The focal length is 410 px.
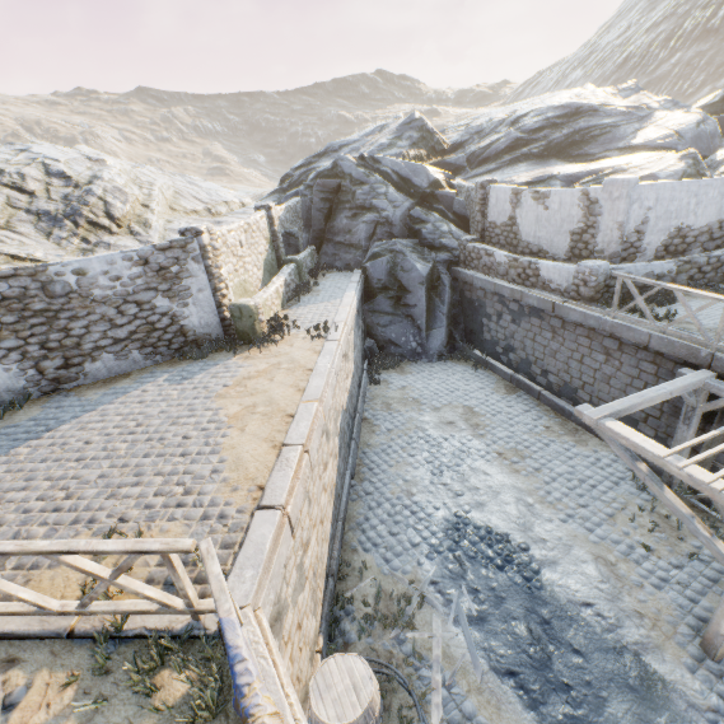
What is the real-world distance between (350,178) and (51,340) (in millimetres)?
13758

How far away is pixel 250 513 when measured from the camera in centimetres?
579

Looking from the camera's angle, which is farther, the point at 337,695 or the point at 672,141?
the point at 672,141

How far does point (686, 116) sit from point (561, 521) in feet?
81.1

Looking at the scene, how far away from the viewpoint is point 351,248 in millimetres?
18957

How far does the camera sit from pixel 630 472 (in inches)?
392

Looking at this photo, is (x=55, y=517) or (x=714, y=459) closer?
(x=55, y=517)

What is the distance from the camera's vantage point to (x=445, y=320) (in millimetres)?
16869

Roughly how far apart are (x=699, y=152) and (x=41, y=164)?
30.3 meters

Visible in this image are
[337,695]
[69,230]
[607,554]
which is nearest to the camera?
[337,695]

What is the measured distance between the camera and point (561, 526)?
8776 mm

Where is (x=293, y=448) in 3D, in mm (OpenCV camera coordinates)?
(-1145, 1465, 6850)

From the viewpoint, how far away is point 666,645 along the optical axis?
639 centimetres

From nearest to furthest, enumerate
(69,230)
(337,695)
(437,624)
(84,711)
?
1. (84,711)
2. (337,695)
3. (437,624)
4. (69,230)

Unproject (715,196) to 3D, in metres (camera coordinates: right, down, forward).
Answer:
(10.14, -4.72, 11.48)

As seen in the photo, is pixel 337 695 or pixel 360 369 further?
pixel 360 369

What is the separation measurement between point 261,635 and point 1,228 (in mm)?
16450

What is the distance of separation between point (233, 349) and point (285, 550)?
6.74m

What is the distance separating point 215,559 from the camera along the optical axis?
12.1 feet

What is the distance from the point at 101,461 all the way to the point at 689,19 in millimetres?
118883

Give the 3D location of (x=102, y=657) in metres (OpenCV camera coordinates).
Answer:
(-2.63, 3.00, 4.12)

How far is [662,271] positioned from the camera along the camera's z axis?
456 inches

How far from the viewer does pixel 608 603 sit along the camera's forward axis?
7126 mm
